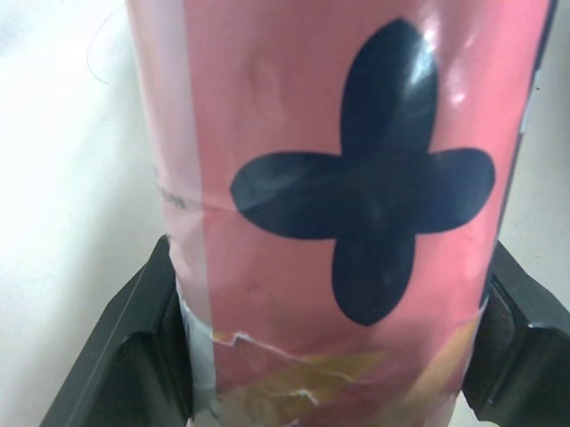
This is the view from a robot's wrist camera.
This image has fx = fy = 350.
pixel (59, 145) depth value = 16.1 centimetres.
dist pixel (162, 371) to pixel (462, 373) = 5.4 centimetres.
depth of pixel (50, 272) = 13.3 centimetres.
pixel (462, 373) distance from lens = 6.3 centimetres.
measured depth of pixel (162, 371) = 6.1 centimetres.
